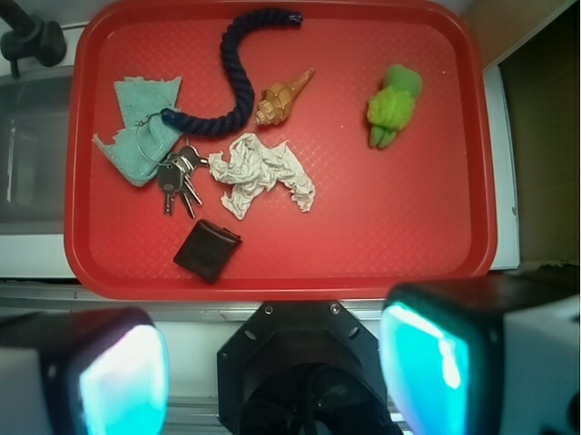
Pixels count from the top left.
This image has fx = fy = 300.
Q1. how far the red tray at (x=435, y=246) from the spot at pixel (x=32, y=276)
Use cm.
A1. ~39.0 centimetres

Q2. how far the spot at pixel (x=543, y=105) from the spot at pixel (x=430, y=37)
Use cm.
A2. ~13.0 centimetres

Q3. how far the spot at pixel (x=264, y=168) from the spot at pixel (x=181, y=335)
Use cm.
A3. ~17.1 centimetres

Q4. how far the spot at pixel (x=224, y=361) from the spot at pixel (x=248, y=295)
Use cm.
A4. ~5.9 centimetres

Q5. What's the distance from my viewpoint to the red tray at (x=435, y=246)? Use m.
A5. Approximately 0.282 metres.

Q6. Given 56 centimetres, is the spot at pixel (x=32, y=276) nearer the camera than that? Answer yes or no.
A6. Yes.

